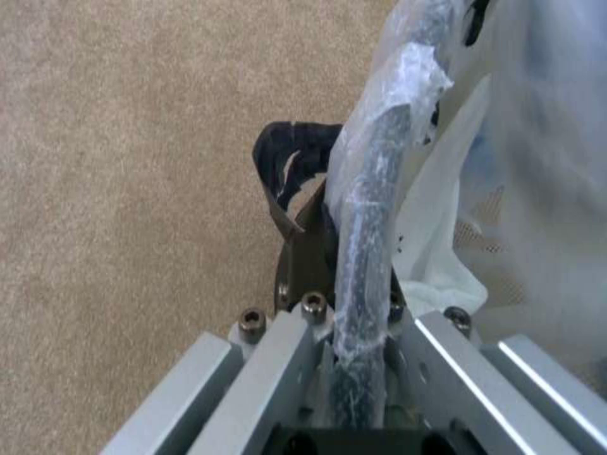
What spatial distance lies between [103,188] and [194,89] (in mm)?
157

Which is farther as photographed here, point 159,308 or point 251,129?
point 251,129

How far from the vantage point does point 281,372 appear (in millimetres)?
74

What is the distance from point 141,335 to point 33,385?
105 mm

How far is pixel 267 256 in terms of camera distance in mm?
386

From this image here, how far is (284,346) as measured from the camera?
0.081 metres

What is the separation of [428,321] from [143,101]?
17.46 inches

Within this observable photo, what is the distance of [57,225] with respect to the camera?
0.355m

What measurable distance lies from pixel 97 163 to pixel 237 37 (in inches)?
9.57

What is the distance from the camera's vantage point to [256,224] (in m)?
0.396

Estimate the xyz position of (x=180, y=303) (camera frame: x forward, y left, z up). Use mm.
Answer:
(354, 141, -63)

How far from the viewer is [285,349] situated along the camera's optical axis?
0.080 metres

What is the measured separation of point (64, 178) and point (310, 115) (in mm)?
324

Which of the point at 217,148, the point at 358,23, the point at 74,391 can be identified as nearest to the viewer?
the point at 74,391

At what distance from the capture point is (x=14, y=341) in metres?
0.316

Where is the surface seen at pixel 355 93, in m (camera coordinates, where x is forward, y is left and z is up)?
(0.482, -0.082, 0.161)

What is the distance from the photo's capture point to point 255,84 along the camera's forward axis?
456 millimetres

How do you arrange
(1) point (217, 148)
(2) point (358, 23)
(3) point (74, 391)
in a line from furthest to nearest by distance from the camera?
(2) point (358, 23), (1) point (217, 148), (3) point (74, 391)

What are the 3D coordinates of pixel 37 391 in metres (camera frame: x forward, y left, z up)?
(0.308, 0.269, -0.123)

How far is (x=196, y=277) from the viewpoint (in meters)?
0.365

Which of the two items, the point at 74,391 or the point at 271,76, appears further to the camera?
the point at 271,76

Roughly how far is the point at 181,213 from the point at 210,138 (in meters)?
0.090

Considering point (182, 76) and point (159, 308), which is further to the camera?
point (182, 76)
